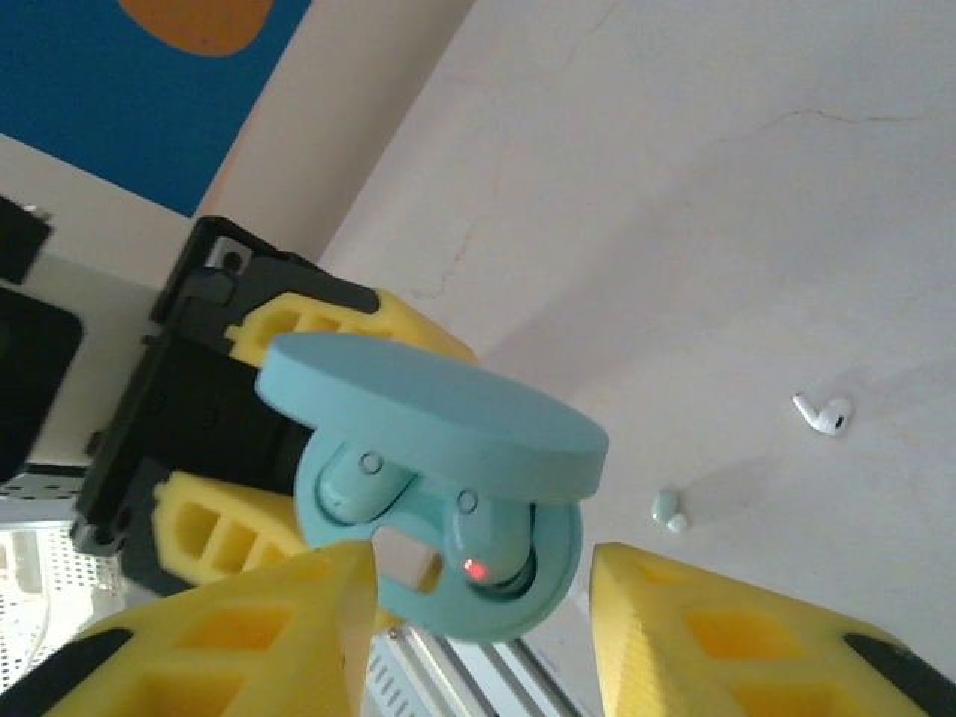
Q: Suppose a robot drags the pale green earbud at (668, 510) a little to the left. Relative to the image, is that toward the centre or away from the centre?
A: toward the centre
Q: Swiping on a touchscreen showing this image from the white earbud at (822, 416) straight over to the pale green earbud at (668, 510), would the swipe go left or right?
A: left
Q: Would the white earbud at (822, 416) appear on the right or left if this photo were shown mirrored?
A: left
